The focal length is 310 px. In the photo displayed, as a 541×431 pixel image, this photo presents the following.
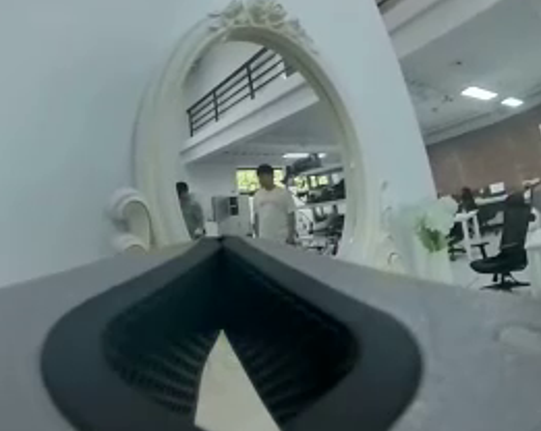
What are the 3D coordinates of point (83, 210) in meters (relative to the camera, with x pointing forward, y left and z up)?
(0.413, 0.260, -0.008)

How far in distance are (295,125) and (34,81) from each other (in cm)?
52.9

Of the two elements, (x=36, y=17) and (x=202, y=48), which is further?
(x=202, y=48)

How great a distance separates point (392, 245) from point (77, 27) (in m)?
0.822

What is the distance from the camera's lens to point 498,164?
5.561 metres

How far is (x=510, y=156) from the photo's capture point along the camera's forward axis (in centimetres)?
534.8

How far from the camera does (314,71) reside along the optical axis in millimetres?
704

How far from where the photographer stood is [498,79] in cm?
409.3

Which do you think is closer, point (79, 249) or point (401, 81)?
point (79, 249)

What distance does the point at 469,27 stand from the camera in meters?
2.389

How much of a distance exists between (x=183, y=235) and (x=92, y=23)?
387mm

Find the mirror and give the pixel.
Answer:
(251, 139)

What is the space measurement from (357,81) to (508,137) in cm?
627.8

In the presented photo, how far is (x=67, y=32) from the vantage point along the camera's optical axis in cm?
37.9

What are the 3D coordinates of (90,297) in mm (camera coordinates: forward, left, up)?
(67, 38, -21)

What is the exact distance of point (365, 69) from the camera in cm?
88.7

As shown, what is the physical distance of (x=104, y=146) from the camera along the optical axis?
0.428m

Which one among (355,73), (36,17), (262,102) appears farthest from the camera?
(355,73)
